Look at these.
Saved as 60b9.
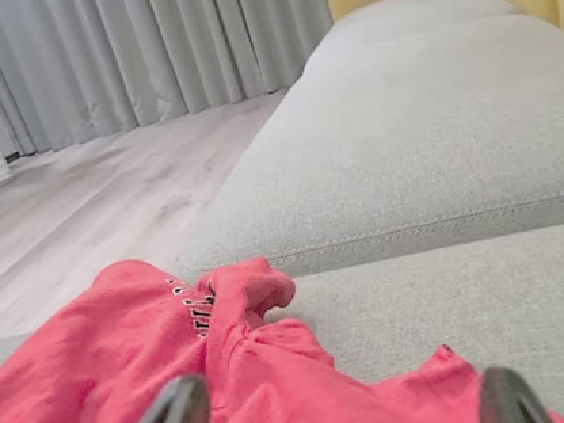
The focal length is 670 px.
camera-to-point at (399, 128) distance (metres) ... 0.75
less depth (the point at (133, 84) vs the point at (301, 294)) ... point at (301, 294)
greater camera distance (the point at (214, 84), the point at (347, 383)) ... point at (214, 84)
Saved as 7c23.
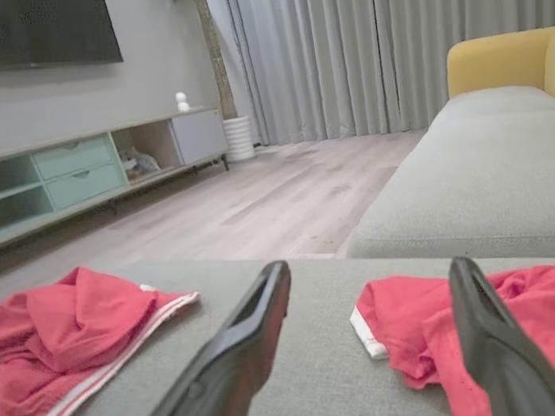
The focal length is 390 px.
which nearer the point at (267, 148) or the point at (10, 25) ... point at (10, 25)
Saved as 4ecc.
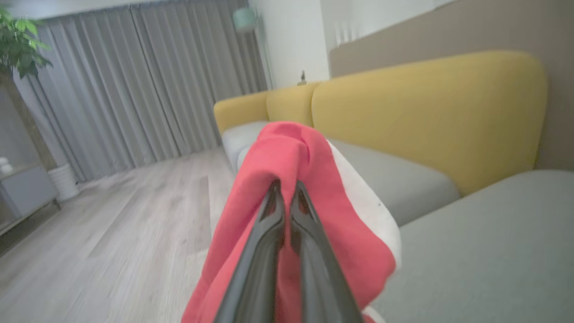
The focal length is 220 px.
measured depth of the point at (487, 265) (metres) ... 0.32
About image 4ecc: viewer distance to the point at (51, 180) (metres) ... 2.00
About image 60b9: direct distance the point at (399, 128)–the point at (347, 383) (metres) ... 0.54
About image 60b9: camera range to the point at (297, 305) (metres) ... 0.39
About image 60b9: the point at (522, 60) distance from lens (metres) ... 0.93
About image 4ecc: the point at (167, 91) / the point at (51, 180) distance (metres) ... 1.72
